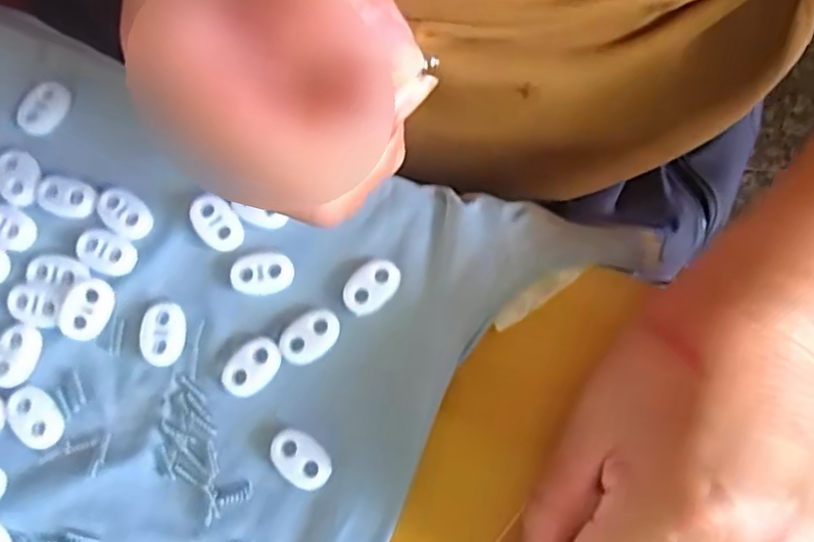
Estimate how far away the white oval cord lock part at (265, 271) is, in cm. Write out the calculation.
Edges: (229, 273), (294, 273)
Real size ≈ 2.3 cm
Apparent size = 294 - 229 = 65 px
Focal length ≈ 650 px
Distance = focal length · real size / apparent size = 650 · 2.3 / 65 = 23.0 cm
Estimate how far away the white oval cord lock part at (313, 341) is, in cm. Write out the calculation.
Edges: (284, 359), (335, 315)
Real size ≈ 2.4 cm
Apparent size = √((335 - 284)² + (359 - 315)²) = 67 px
Distance = focal length · real size / apparent size = 650 · 2.4 / 67 = 23.3 cm
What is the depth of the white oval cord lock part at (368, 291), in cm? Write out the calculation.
Edges: (394, 263), (347, 310)
Real size ≈ 2.3 cm
Apparent size = √((394 - 347)² + (310 - 263)²) = 66 px
Distance = focal length · real size / apparent size = 650 · 2.3 / 66 = 22.7 cm
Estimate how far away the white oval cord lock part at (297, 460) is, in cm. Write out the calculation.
Edges: (275, 435), (324, 484)
Real size ≈ 2.3 cm
Apparent size = √((324 - 275)² + (484 - 435)²) = 69 px
Distance = focal length · real size / apparent size = 650 · 2.3 / 69 = 21.7 cm
